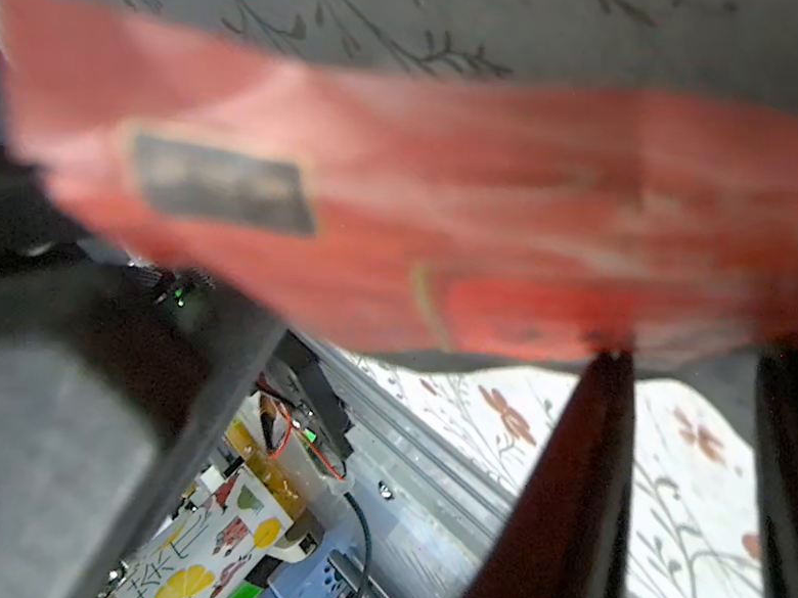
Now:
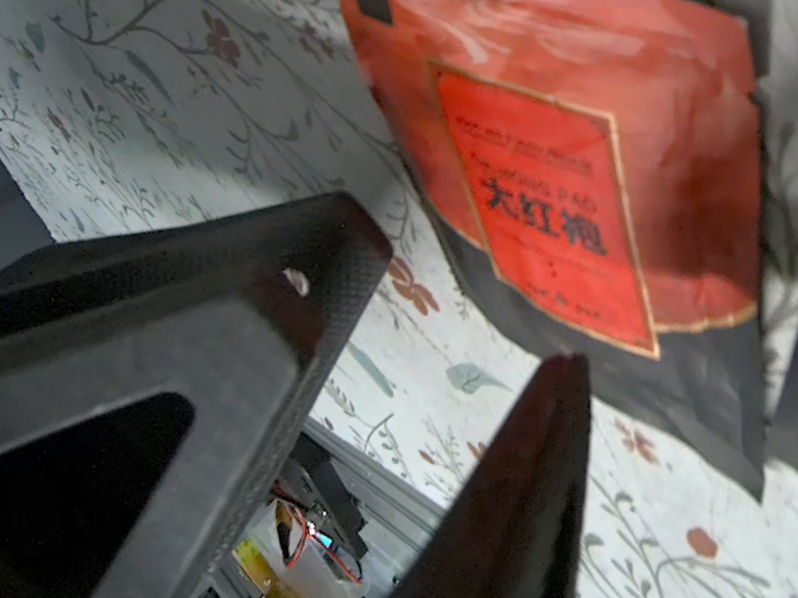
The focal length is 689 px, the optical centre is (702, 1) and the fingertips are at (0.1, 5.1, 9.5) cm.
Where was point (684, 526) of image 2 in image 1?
[742, 530]
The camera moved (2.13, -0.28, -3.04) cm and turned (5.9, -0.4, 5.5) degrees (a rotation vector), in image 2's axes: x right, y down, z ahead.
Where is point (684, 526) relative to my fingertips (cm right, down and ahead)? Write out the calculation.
Same point in image 1: (742, 530)
Lens distortion: small
Without the rotation = (742, 530) rotated by (-5.9, 0.4, -5.5) degrees = (810, 646)
Parallax in x = 810 − 684 = 126 px
Pixels from centre = 810 − 702 = 108 px
Depth = (focal length × move right − pixels from centre × move ahead) ÷ parallax = (689 × 2.13 − 108 × (-3.04)) ÷ 126 = (1467.57 − (-328.32)) ÷ 126 = 1795.89 ÷ 126 = 14.3 cm
Right of the camera ≈ -0.3 cm
Down from the camera ≈ 10.2 cm
From the fingertips = (right, down, depth) − fingertips = (-0.3, 10.2, 14.3) − (0.1, 5.1, 9.5) = (-0.4, 5.1, 4.8) cm
Between the fingers? no
